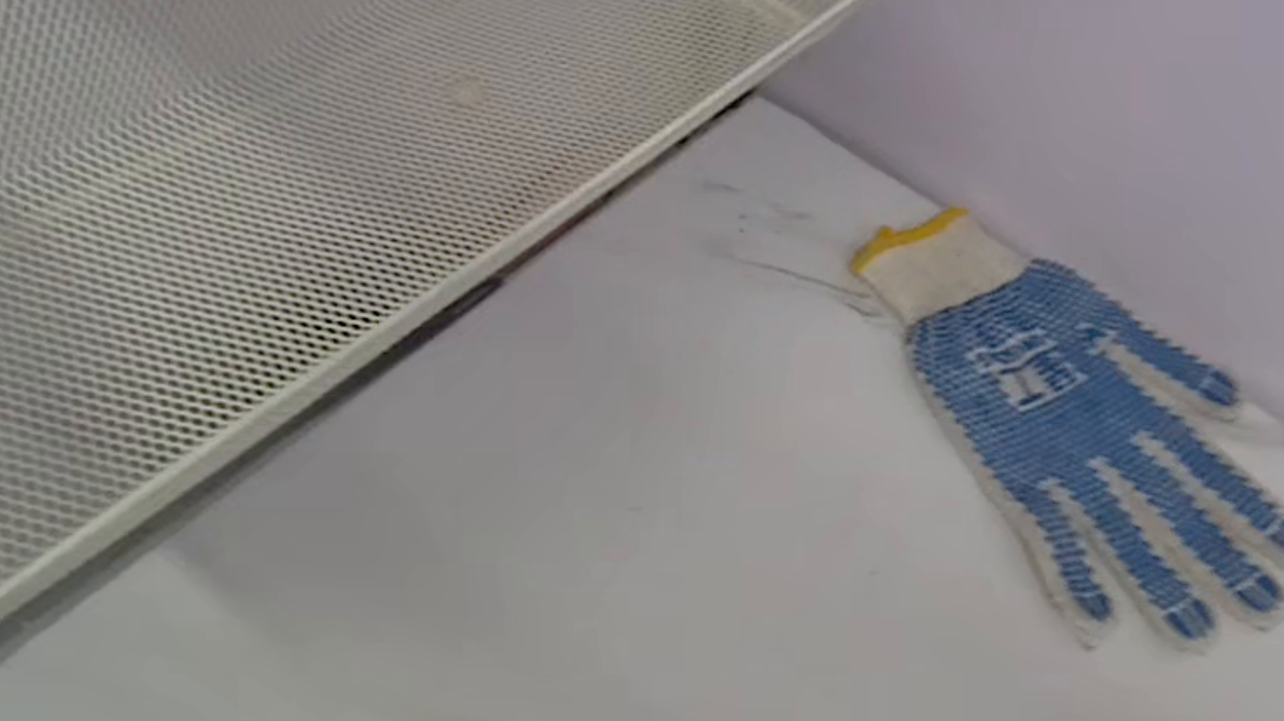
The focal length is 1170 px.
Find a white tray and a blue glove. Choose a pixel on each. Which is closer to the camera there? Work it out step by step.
White tray: pixel (18, 70), depth ≈ 26.9 cm
Blue glove: pixel (1050, 381), depth ≈ 50.9 cm
Comparison: 26.9 < 50.9
Closer to the camera: white tray
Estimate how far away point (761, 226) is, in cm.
54.9
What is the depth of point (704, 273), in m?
0.525
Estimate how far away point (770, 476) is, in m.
0.460
